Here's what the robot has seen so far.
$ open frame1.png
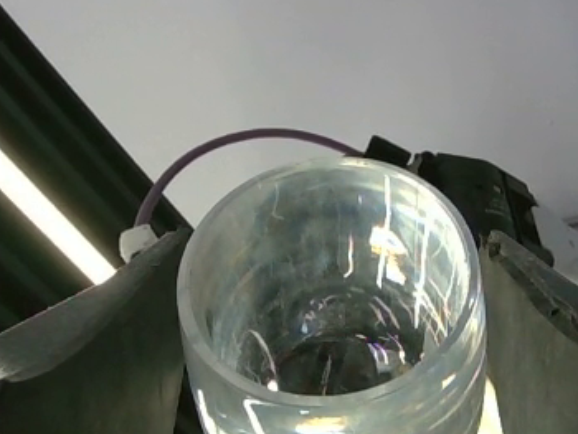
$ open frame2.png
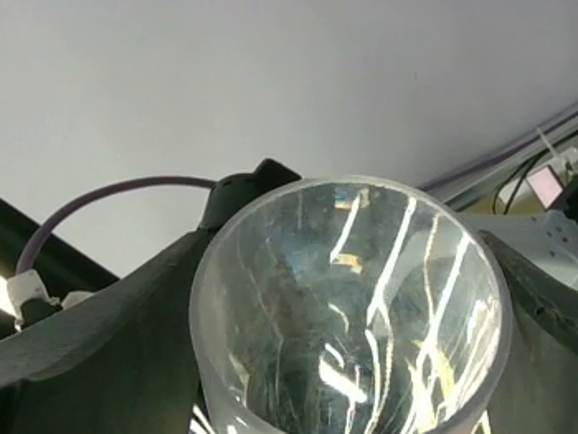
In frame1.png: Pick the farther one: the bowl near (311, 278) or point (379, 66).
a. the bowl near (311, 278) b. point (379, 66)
b.

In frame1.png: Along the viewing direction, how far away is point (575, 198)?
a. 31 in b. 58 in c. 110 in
a.

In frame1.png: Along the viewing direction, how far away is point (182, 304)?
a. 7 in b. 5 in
b.

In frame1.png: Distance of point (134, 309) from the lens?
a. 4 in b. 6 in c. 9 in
a.

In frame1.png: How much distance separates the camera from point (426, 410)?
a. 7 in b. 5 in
b.

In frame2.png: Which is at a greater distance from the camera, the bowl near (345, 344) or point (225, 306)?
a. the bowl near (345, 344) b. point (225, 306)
a.

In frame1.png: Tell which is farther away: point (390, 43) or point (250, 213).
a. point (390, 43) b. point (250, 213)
a.

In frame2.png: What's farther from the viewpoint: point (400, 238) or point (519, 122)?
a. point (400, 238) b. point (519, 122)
b.

